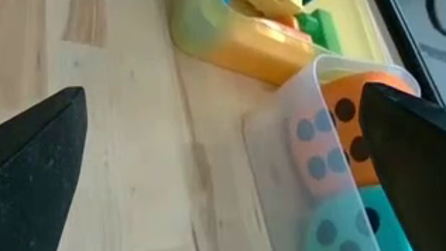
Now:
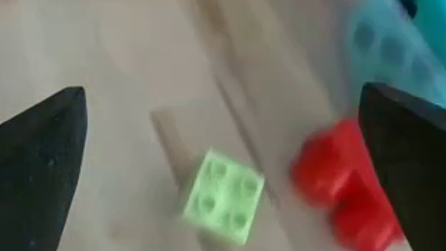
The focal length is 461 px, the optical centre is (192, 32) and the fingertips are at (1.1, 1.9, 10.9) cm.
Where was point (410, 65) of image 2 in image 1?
out of view
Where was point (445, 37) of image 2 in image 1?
out of view
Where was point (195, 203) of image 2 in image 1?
out of view
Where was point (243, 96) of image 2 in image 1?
out of view
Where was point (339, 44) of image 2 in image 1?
[300, 234]
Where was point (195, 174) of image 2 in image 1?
out of view
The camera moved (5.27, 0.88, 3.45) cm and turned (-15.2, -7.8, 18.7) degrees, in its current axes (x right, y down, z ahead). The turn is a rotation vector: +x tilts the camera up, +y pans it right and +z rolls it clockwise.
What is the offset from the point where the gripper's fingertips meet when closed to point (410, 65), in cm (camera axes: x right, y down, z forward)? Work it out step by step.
In image 1: out of view, so can't triangulate
Depth ≈ 22.7 cm
Right of the camera = (x - centre x) * depth / focal length = (410 - 192) * 22.7 / 461 = 10.7 cm
Down from the camera = (y - centre y) * depth / focal length = (65 - 32) * 22.7 / 461 = 1.6 cm
From the fingertips = (right, down, depth) - fingertips = (10.7, 1.6, 22.7) - (1.1, 1.9, 10.9) = (9.6, -0.3, 11.8) cm
If I closed now, would that point be between the fingertips? no
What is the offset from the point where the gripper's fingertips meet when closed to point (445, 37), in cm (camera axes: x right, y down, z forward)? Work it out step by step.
In image 1: out of view, so can't triangulate
Depth ≈ 21.7 cm
Right of the camera = (x - centre x) * depth / focal length = (445 - 192) * 21.7 / 461 = 11.9 cm
Down from the camera = (y - centre y) * depth / focal length = (37 - 32) * 21.7 / 461 = 0.2 cm
From the fingertips = (right, down, depth) - fingertips = (11.9, 0.2, 21.7) - (1.1, 1.9, 10.9) = (10.8, -1.7, 10.8) cm
If I closed now, would that point be between the fingertips? no
